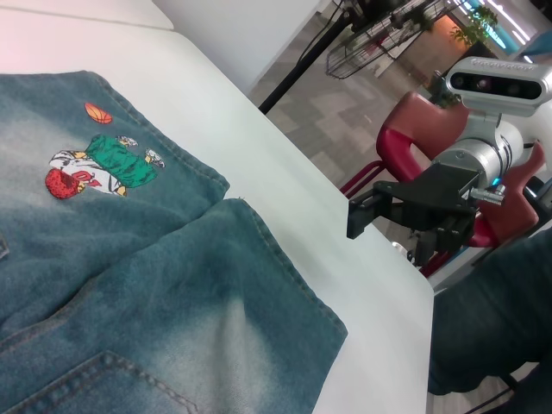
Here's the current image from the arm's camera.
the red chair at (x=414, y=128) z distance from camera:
48.3 inches
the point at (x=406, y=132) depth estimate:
48.6 inches
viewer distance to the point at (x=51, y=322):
10.7 inches
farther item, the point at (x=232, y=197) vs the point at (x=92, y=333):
the point at (x=232, y=197)
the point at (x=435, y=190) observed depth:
20.0 inches
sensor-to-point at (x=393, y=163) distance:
48.4 inches
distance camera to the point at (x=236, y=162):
24.7 inches
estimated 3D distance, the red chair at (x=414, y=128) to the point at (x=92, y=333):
42.3 inches
